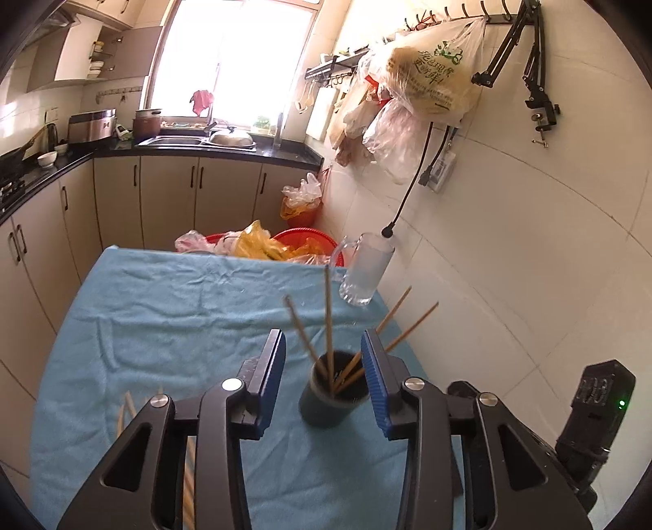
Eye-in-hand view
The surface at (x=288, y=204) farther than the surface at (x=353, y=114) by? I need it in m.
The surface at (x=288, y=204) is 0.43 metres farther back.
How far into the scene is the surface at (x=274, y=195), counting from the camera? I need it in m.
Its depth is about 1.42 metres.
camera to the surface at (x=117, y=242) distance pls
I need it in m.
That's 1.23 metres.
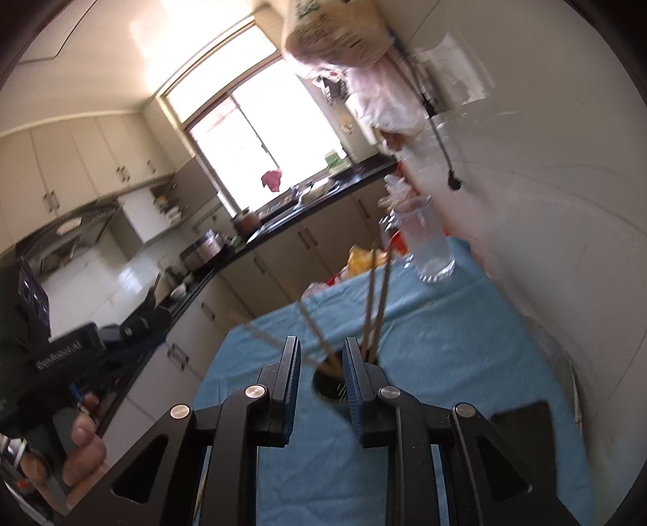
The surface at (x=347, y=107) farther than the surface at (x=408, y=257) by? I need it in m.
The surface at (x=347, y=107) is 0.87 metres farther back.
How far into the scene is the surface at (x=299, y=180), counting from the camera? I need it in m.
Its depth is about 1.97 metres.
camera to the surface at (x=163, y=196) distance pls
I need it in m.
That's 1.89 metres.
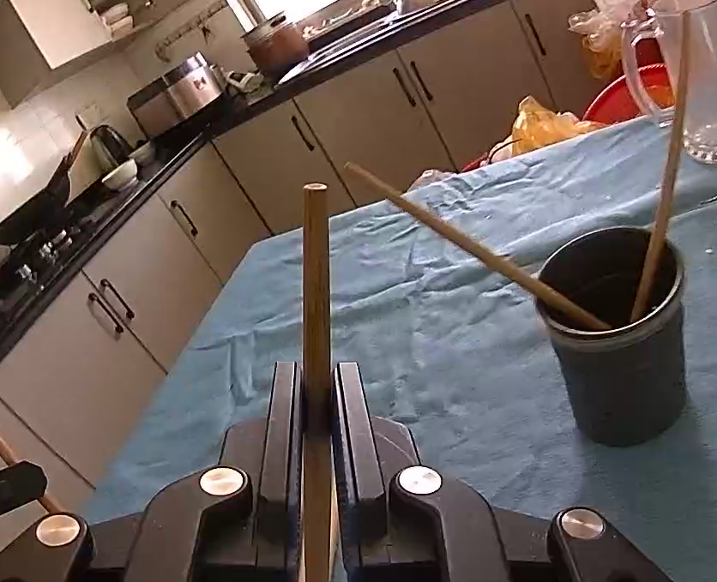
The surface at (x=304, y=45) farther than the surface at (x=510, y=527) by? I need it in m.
The surface at (x=304, y=45) is 1.77 metres farther back.
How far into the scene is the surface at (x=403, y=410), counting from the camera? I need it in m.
Its depth is about 0.38 metres.
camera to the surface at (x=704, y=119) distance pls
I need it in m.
That's 0.39 metres.
